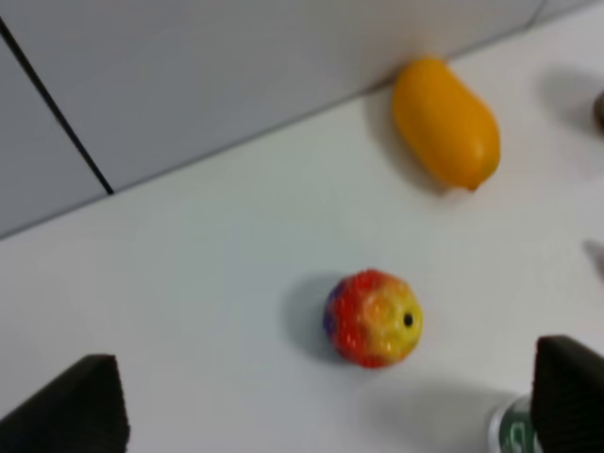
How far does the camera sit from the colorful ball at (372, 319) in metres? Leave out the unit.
0.37
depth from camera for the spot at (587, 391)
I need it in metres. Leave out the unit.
0.10
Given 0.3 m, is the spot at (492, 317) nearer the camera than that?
no
